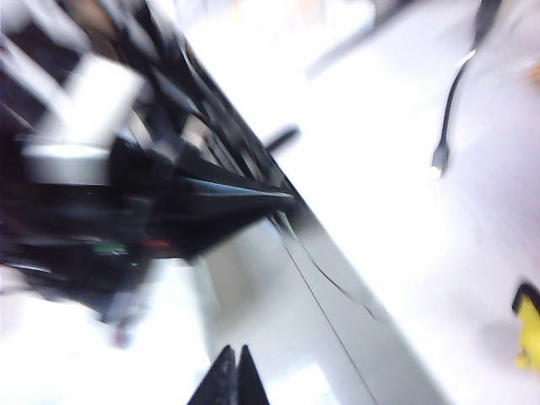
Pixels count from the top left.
1. What's the camera depth reading for the yellow doll?
0.209 meters
2. Sideways, where's the yellow doll compared to the fingertips?
right 0.143 meters
